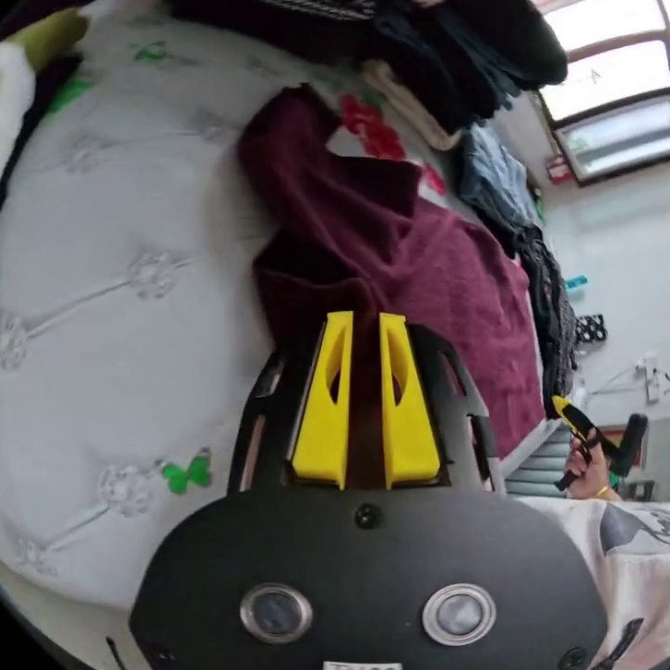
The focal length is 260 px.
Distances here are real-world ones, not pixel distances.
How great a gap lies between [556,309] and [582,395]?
1218mm

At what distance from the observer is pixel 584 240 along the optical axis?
1566 mm

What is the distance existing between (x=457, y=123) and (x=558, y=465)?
258.5cm

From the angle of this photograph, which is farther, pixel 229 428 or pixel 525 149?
pixel 525 149

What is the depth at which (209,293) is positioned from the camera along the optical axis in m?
0.214

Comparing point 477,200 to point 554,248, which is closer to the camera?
point 477,200

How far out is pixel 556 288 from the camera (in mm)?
1076

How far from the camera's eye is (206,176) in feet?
0.705

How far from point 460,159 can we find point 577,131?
2527 mm

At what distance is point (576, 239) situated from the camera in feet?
5.369

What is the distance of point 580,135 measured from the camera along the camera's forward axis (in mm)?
1249

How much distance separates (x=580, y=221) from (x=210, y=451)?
9.831 ft

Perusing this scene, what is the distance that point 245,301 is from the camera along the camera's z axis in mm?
233

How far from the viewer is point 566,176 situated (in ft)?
4.887

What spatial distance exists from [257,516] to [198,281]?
205 millimetres

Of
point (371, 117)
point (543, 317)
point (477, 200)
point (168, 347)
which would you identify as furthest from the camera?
point (543, 317)

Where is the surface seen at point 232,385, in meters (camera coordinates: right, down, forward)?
(-0.089, 0.043, 0.215)

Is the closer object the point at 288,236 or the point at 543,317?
the point at 288,236

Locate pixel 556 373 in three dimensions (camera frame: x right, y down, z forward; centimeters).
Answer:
(101.9, 20.3, 92.8)

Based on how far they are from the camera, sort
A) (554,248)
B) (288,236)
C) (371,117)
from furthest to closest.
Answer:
(554,248)
(371,117)
(288,236)

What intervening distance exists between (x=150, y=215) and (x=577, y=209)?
3042 mm

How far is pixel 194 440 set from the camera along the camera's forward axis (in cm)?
18.7

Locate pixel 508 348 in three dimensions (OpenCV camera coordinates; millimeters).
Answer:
(434, 41, 560)
